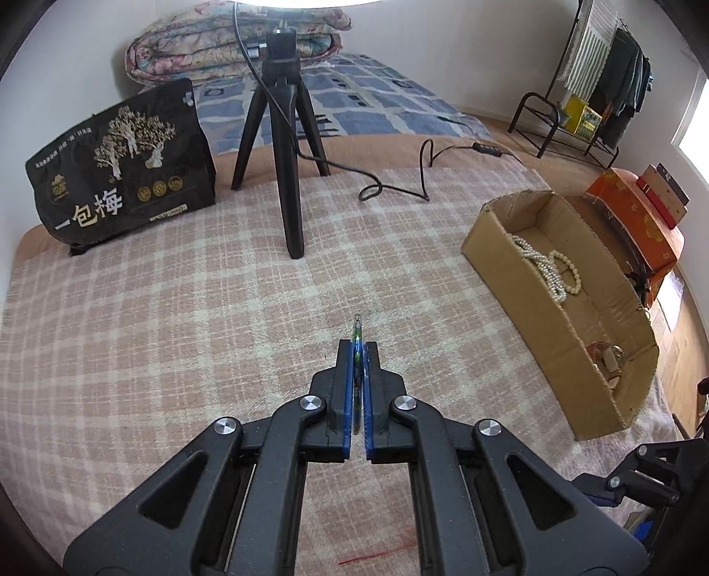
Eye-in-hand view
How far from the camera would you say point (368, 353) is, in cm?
10 cm
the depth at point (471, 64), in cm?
122 cm
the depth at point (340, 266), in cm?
25 cm
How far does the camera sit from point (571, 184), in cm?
125 cm
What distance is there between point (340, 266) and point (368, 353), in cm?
15 cm
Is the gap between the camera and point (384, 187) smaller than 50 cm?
yes
